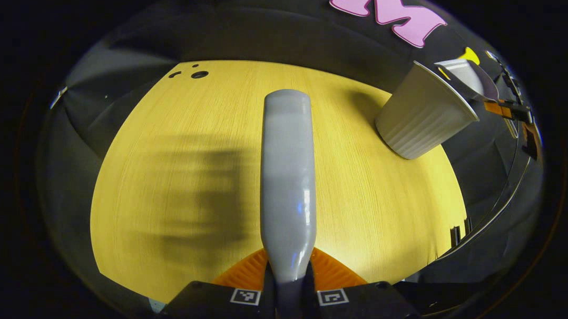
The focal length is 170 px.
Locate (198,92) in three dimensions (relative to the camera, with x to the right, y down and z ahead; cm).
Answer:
(-22.6, -20.6, 37.7)

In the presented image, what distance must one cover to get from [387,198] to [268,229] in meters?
0.303

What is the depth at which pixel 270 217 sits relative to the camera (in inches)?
3.92

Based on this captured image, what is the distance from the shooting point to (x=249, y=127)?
0.333 meters

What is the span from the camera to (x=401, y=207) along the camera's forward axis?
290 millimetres

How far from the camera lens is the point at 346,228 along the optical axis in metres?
0.249

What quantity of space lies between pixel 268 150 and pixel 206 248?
0.663 feet

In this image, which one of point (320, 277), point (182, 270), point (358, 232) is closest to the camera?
point (320, 277)

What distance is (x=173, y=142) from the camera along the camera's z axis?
284 mm

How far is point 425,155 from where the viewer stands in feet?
1.366

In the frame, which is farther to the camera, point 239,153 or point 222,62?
point 222,62

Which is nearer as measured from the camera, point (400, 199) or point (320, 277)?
point (320, 277)

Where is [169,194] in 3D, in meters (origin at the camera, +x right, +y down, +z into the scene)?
(-0.192, 0.062, 0.229)

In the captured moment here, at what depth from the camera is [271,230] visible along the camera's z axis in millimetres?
97

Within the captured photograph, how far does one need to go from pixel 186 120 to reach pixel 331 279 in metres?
0.389

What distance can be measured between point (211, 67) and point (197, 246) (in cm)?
58.9

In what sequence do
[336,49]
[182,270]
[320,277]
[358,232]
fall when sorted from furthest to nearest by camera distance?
[336,49] > [358,232] > [182,270] > [320,277]

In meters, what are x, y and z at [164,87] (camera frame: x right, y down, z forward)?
(-0.370, -0.262, 0.378)

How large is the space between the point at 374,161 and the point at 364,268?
10.12 inches

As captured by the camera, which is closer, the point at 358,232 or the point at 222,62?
the point at 358,232

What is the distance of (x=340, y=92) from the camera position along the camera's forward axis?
48.4 centimetres

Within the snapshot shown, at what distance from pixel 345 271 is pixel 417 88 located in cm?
40.6

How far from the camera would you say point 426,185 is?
343 millimetres
